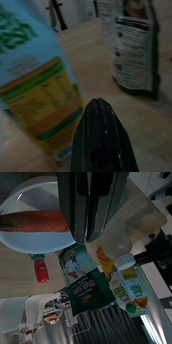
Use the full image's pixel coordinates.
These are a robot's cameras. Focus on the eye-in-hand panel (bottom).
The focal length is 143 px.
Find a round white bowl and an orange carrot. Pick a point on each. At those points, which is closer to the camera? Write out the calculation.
Round white bowl: pixel (25, 241), depth ≈ 25.4 cm
Orange carrot: pixel (28, 221), depth ≈ 19.7 cm
Compare the depths: 19.7 < 25.4
Answer: orange carrot
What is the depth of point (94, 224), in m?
0.08
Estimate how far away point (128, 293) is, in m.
0.41
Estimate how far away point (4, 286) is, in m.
0.54
